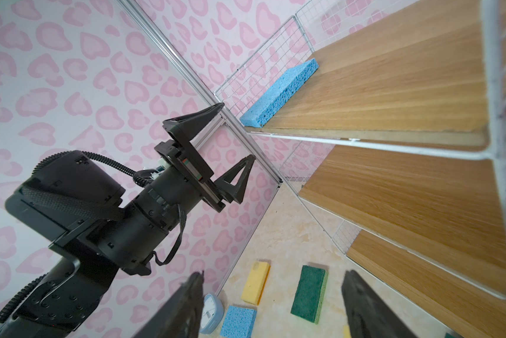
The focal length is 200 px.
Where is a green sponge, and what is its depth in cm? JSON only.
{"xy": [308, 301], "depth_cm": 48.8}
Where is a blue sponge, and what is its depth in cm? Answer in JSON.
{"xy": [237, 325], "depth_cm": 58.4}
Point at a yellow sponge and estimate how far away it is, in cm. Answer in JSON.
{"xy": [251, 295], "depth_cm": 61.2}
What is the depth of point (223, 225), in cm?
85.1
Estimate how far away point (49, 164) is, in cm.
17.1
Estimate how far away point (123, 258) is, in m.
0.21
